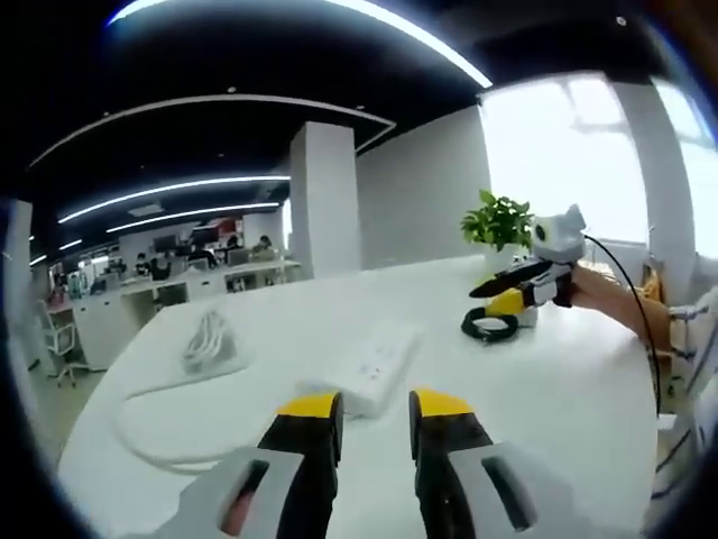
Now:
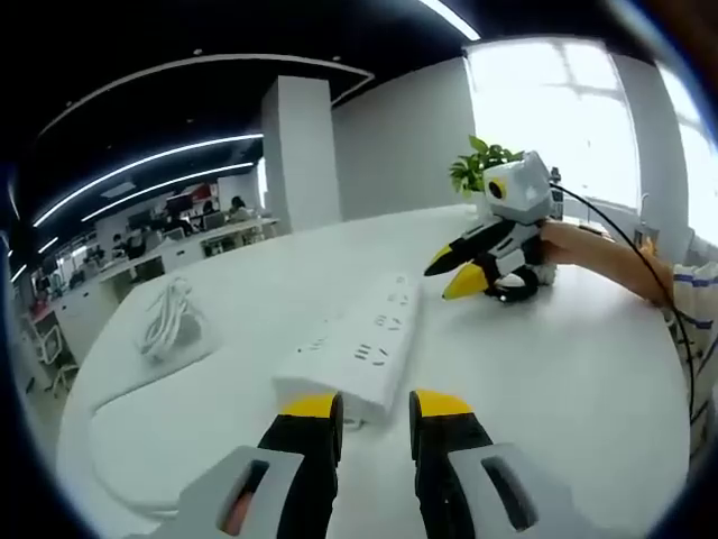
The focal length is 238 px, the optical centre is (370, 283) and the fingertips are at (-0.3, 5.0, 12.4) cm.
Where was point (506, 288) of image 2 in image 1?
[489, 330]
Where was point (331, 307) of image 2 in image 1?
[346, 344]
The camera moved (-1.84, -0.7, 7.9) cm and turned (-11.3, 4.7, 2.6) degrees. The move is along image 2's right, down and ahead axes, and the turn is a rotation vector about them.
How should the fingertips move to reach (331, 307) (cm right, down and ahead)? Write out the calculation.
In image 1: (346, 344)
Lens distortion: too large to triangulate
Depth by eye ≈ 30.8 cm
Right of the camera = (x - centre x) * depth / focal length = (331 - 370) * 30.8 / 238 = -5.0 cm
Down from the camera = (y - centre y) * depth / focal length = (307 - 283) * 30.8 / 238 = 3.1 cm
Offset = (right, down, depth) - fingertips = (-5.0, 3.1, 30.8) - (-0.3, 5.0, 12.4) = (-4.7, -1.9, 18.4) cm
Between the fingers? no
